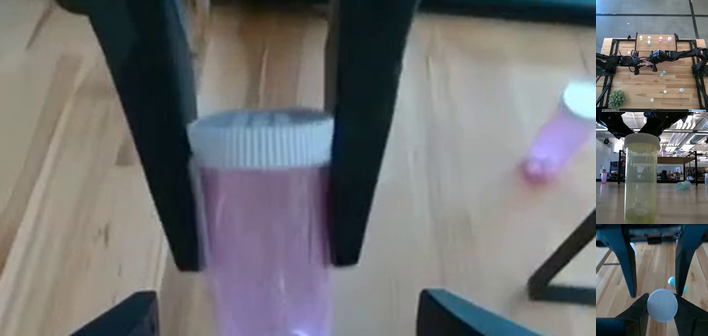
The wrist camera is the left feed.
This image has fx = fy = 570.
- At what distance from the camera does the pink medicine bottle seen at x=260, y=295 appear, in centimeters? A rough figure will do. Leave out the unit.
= 12
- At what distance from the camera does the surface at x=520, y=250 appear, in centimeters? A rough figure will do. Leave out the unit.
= 34
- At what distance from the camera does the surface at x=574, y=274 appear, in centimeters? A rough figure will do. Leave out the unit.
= 33
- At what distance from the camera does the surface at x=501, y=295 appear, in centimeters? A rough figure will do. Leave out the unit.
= 32
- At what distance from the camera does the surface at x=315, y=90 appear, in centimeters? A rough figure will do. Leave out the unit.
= 41
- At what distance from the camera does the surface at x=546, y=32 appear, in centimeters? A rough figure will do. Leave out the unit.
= 47
